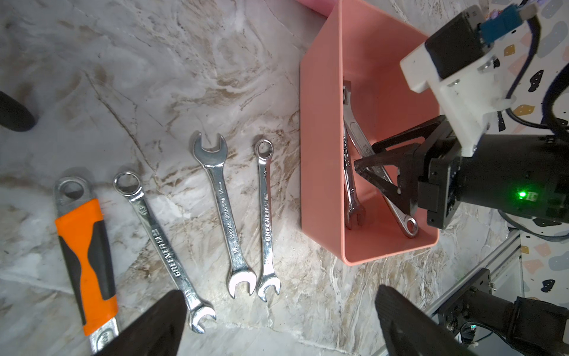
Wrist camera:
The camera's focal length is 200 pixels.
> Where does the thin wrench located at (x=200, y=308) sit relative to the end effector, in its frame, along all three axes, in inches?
left: 3.3, then down: 4.4, then forward: 2.7
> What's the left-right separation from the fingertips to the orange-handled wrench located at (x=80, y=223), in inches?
left: 6.3
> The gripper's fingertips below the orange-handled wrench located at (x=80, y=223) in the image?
yes
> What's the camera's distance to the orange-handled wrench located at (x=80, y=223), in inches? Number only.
6.2
